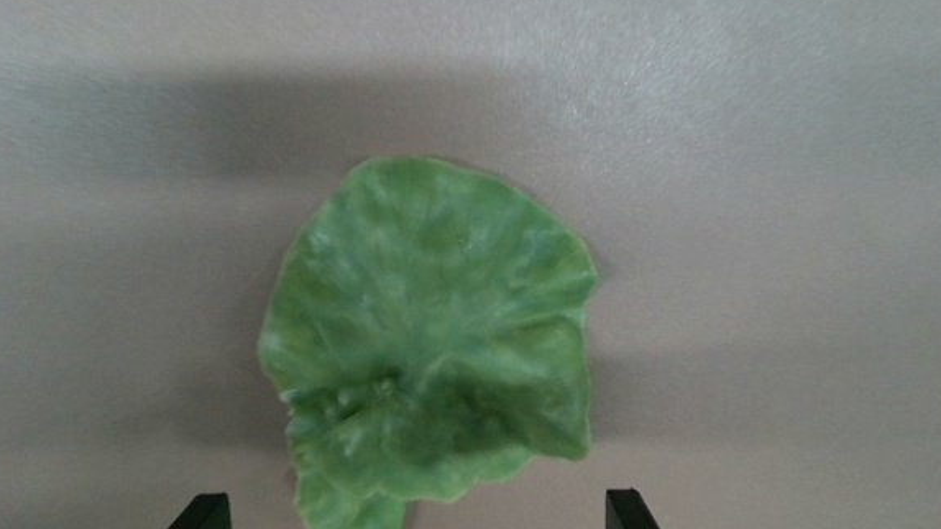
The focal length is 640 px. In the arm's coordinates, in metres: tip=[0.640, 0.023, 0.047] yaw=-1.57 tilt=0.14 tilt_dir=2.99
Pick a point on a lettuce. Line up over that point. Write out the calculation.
Lettuce: pixel (426, 365)
Where the gripper would land: (430, 415)
Offset right in the picture ≈ -0.002 m
Offset up in the picture ≈ 0.016 m
Picture right, in the arm's axes = (cos(yaw), sin(yaw)) = (cos(-1.57), sin(-1.57)) = (0.001, -1.000)
Picture up, in the arm's axes = (-sin(yaw), cos(yaw)) = (1.000, 0.001)
Move = offset right * picture right + offset up * picture up = -0.002 * (0.001, -1.000) + 0.016 * (1.000, 0.001) = (0.016, 0.002) m
Target = tip + move = (0.640, 0.023) + (0.016, 0.002) = (0.656, 0.025) m
Distance to move = sqrt(0.016^2 + 0.002^2) = 0.016 m
Lined up to begin with (within 0.02 m)? 0.016 < 0.02, so yes
